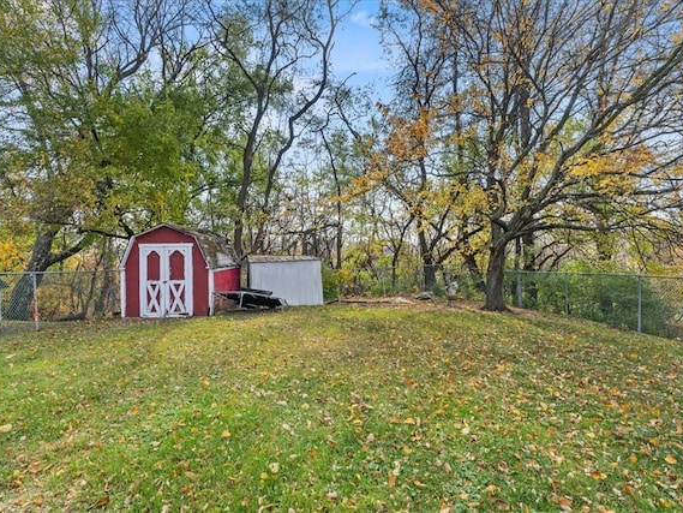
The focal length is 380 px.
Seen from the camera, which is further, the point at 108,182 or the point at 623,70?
the point at 108,182

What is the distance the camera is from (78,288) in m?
10.9

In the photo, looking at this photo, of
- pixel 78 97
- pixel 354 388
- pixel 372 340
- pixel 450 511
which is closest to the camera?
pixel 450 511

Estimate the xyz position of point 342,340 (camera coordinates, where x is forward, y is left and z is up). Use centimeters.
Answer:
(728, -1, -163)

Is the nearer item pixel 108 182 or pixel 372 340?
pixel 372 340

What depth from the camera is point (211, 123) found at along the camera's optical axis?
17.2 meters

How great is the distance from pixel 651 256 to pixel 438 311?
18.9ft

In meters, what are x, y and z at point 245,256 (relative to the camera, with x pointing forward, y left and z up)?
(15.41, 3.98, 0.00)

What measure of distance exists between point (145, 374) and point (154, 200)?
29.6 ft

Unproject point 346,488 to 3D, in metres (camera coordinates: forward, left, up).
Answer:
(3.03, -0.03, -1.87)

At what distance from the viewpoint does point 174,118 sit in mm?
12370

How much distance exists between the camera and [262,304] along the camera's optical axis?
11.7 meters

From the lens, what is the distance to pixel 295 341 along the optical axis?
7170 millimetres

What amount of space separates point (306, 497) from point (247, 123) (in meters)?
17.6

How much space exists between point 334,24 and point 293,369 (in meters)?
16.8

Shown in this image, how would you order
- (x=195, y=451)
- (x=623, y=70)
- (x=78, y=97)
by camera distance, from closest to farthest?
1. (x=195, y=451)
2. (x=623, y=70)
3. (x=78, y=97)

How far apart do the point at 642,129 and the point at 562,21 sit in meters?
3.16

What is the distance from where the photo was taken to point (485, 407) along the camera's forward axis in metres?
4.37

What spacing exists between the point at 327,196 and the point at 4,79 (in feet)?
40.7

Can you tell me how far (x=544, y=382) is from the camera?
518 centimetres

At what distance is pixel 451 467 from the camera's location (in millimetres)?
3327

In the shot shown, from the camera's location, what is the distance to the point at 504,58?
976cm

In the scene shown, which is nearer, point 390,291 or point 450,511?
point 450,511
